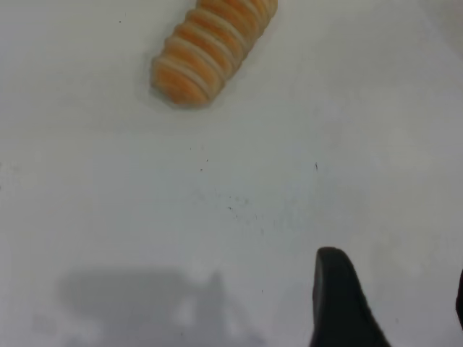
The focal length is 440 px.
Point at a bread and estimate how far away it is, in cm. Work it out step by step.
Location: (210, 50)
Edges: (185, 19), (241, 64)
Size in the image = sqrt((241 - 185)**2 + (64 - 19)**2) = 72 px
Physical size ~ 6.2 cm
Depth = focal length * physical size / size in the image = 440 * 6.2 / 72 = 37.9 cm
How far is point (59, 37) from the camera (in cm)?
39.3
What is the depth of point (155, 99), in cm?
39.6
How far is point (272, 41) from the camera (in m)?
0.43
